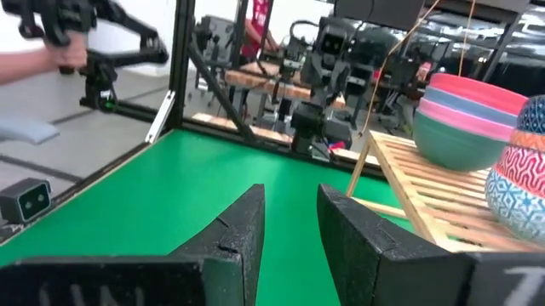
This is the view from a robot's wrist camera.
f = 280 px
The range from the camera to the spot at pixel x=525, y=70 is 410cm.
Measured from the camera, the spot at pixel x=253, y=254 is 8cm away.
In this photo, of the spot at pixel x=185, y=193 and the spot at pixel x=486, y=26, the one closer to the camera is the spot at pixel x=185, y=193.
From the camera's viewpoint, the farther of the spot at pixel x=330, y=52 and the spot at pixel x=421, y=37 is the spot at pixel x=421, y=37.
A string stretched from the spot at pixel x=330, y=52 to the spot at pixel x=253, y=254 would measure 57cm.
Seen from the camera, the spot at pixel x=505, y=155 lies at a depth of 28cm.
